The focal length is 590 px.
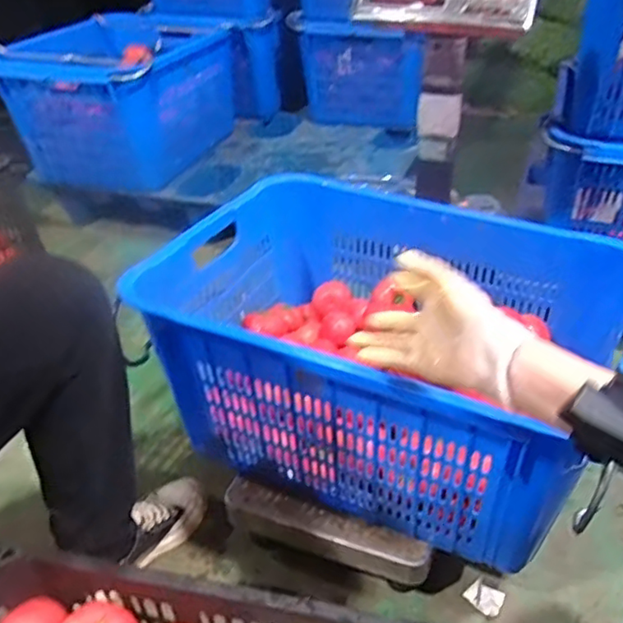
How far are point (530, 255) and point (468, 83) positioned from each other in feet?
4.966

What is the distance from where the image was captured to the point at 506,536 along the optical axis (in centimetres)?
69.0

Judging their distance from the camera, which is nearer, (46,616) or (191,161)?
(46,616)

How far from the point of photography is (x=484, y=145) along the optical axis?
6.896ft

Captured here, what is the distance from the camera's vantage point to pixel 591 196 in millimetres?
1062

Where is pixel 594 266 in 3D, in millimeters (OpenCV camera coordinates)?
(401, -62, 814)

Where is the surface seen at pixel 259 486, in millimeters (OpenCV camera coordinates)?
(-79, 270, 885)

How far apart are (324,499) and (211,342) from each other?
297mm

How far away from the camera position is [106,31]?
6.743ft

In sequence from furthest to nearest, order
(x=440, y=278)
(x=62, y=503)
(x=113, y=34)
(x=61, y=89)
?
(x=113, y=34), (x=61, y=89), (x=62, y=503), (x=440, y=278)

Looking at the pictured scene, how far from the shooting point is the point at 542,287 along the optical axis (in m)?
0.898

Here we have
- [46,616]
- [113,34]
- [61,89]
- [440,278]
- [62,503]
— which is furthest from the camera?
[113,34]

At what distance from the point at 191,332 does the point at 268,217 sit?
390mm

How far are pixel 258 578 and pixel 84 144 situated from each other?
1322 millimetres

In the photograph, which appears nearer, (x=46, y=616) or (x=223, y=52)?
(x=46, y=616)

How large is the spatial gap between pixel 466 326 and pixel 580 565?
2.021ft

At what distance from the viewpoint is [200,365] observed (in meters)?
0.788

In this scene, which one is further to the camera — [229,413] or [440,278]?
[229,413]

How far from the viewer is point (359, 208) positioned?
3.373 feet

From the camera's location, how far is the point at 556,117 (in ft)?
3.749

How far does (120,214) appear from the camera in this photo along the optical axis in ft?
6.532

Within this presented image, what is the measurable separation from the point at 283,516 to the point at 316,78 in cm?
160.4

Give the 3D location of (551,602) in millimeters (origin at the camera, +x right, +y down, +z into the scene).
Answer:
(352, 429, 793)
